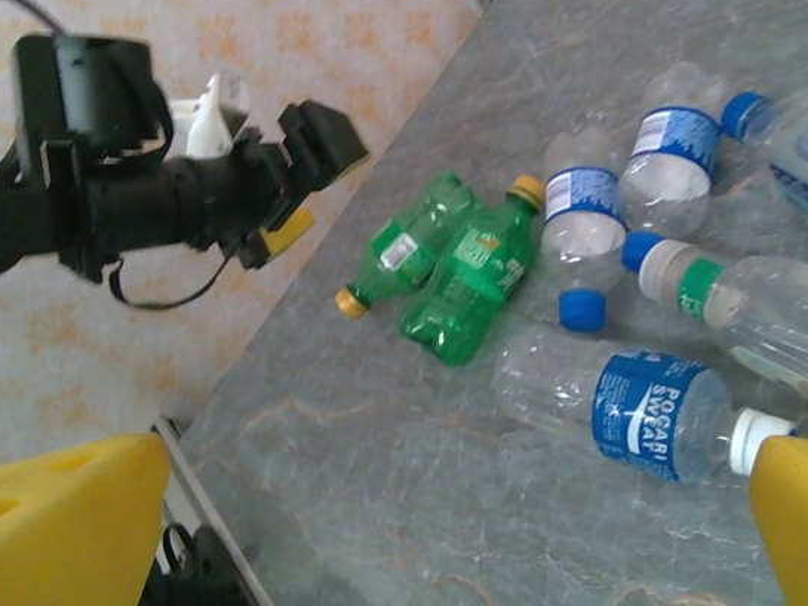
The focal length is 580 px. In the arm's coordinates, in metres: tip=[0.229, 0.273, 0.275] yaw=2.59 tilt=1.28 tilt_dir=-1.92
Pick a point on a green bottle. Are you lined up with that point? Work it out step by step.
Green bottle: pixel (491, 251)
Going straight down, the gripper lands: below the picture
Gap right in the picture ≈ -0.111 m
Gap up in the picture ≈ 0.258 m
Picture right, in the arm's axes = (cos(yaw), sin(yaw)) = (cos(2.59), sin(2.59)) = (-0.852, 0.524)
Picture up, in the arm's axes = (-sin(yaw), cos(yaw)) = (-0.524, -0.852)
Move = gap right × picture right + gap up × picture up = -0.111 × (-0.852, 0.524) + 0.258 × (-0.524, -0.852) = (-0.041, -0.278) m
New position = tip + move = (0.229, 0.273) + (-0.041, -0.278) = (0.188, -0.005) m
Distance to move = √((-0.041)² + (-0.278)²) = 0.281 m
Lined up (within 0.02 m)? 0.281 ≥ 0.02, so no
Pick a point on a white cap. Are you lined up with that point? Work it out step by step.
White cap: pixel (755, 427)
Going straight down, the gripper lands: below the picture
Gap right in the picture ≈ 0.019 m
Gap up in the picture ≈ 0.085 m
Picture right, in the arm's axes = (cos(yaw), sin(yaw)) = (cos(2.59), sin(2.59)) = (-0.852, 0.524)
Picture up, in the arm's axes = (-sin(yaw), cos(yaw)) = (-0.524, -0.852)
Move = gap right × picture right + gap up × picture up = 0.019 × (-0.852, 0.524) + 0.085 × (-0.524, -0.852) = (-0.061, -0.062) m
New position = tip + move = (0.229, 0.273) + (-0.061, -0.062) = (0.168, 0.211) m
Distance to move = √((-0.061)² + (-0.062)²) = 0.087 m
Lined up (within 0.02 m)? 0.087 ≥ 0.02, so no
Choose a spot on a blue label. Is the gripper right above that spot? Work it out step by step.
Blue label: pixel (642, 384)
Going straight down, the gripper lands: below the picture
Gap right in the picture ≈ -0.022 m
Gap up in the picture ≈ 0.112 m
Picture right, in the arm's axes = (cos(yaw), sin(yaw)) = (cos(2.59), sin(2.59)) = (-0.852, 0.524)
Picture up, in the arm's axes = (-sin(yaw), cos(yaw)) = (-0.524, -0.852)
Move = gap right × picture right + gap up × picture up = -0.022 × (-0.852, 0.524) + 0.112 × (-0.524, -0.852) = (-0.040, -0.107) m
New position = tip + move = (0.229, 0.273) + (-0.040, -0.107) = (0.189, 0.166) m
Distance to move = √((-0.040)² + (-0.107)²) = 0.114 m
Lined up (within 0.02 m)? 0.114 ≥ 0.02, so no
